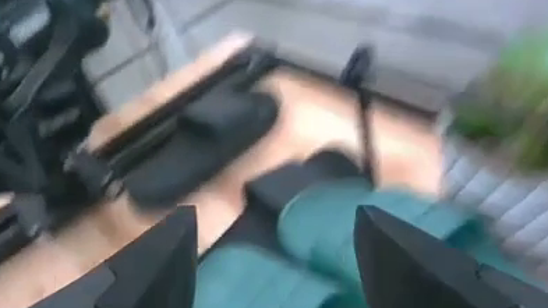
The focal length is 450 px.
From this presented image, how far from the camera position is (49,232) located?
0.555 meters

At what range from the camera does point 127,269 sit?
7.0cm

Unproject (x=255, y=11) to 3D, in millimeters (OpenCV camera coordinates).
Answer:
(-129, -976, 3086)

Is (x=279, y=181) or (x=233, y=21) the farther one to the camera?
(x=233, y=21)

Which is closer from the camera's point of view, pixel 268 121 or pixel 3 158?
pixel 3 158

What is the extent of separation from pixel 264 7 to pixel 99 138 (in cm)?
262.6

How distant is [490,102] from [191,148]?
35.7 centimetres

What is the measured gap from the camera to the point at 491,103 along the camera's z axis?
12.39 inches

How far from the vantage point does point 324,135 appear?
0.567 meters

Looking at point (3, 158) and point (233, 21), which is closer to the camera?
point (3, 158)

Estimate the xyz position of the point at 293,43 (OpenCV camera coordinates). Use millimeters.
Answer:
(107, -631, 2601)

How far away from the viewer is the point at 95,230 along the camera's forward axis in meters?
0.544

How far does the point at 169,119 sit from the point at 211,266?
1.157 feet

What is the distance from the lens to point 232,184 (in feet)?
1.781

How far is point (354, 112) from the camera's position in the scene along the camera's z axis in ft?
1.924

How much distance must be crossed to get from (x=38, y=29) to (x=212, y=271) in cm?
41.8

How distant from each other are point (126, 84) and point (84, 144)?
1.972 meters

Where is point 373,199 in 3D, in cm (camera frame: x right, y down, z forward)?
(7.3, 3.4, 34.7)

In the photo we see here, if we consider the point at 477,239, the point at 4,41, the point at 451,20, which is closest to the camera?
the point at 477,239

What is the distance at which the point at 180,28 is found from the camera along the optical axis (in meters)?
3.245

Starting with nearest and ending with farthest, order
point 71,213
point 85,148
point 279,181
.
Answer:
point 279,181, point 71,213, point 85,148

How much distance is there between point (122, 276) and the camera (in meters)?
0.068

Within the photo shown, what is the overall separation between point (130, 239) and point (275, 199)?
20.3 cm
